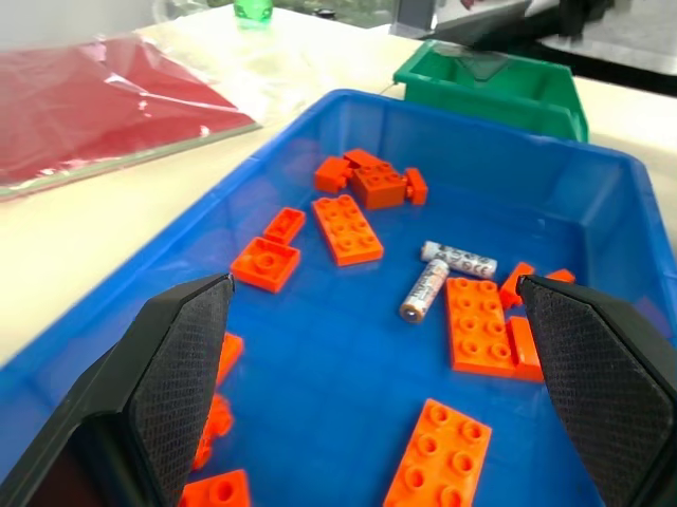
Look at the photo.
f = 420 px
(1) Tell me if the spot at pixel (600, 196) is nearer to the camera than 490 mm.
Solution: Yes.
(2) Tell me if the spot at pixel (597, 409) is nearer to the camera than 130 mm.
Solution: Yes.
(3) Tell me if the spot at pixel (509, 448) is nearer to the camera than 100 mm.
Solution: No.
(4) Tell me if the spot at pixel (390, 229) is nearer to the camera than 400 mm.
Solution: Yes.
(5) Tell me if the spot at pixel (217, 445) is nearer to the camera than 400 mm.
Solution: Yes.
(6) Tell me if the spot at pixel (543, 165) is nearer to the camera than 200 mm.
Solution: No.
